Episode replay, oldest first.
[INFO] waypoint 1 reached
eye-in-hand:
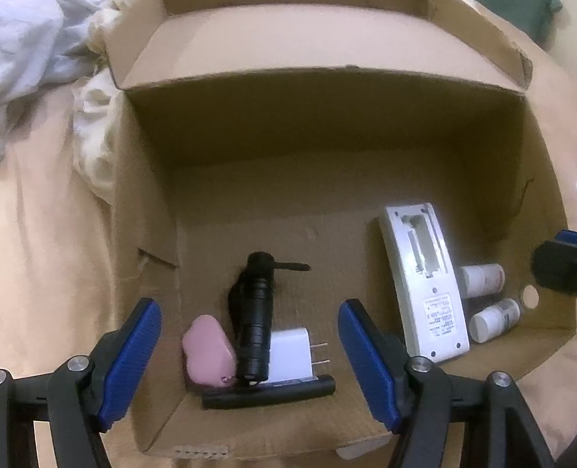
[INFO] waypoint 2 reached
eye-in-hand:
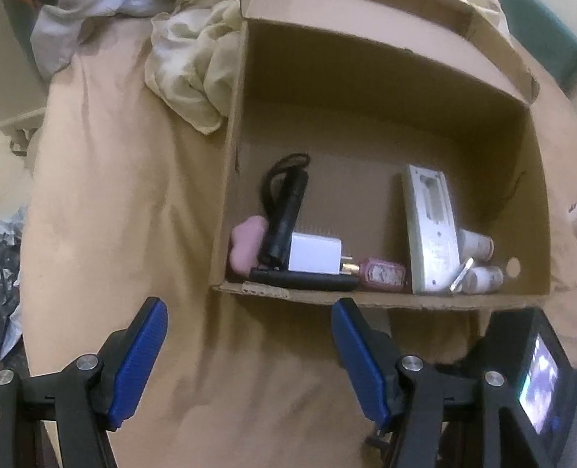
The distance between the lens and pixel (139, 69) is 30.7 cm.
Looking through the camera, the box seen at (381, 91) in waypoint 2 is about 24.4 cm away.
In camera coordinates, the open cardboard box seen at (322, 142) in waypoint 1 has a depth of 22.3 cm.
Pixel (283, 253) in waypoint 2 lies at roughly 22.2 cm from the camera.
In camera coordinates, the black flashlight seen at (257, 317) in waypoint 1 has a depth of 17.9 cm.
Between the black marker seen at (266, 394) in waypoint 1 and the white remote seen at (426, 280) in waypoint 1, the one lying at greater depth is the white remote.
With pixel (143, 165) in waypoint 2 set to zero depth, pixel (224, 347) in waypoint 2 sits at -4.5 cm.
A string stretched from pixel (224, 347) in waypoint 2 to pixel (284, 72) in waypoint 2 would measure 22.4 cm.
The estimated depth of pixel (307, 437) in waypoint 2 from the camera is 19.8 cm.
